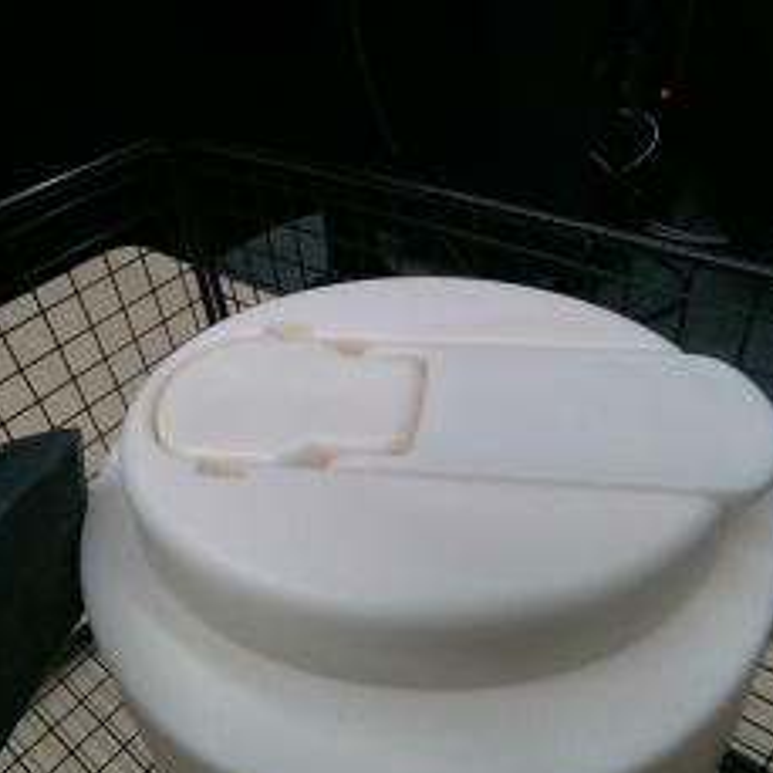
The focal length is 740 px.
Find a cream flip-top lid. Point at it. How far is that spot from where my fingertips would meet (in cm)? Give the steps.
Where the fingertips would meet: at (408, 447), depth ≈ 11.2 cm
Cream flip-top lid: at (447, 457), depth ≈ 6.9 cm
Ahead = object depth - fingertip depth = 6.9 - 11.2 = -4.3 cm
Right of the fingertips ≈ 0.0 cm
Down from the fingertips ≈ -0.2 cm
Distance = √(ahead² + right² + down²) = √((-4.3)² + 0.0² + (-0.2)²) = 4.3 cm
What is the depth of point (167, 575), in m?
0.068
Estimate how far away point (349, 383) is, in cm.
8.0
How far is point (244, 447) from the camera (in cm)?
7.3
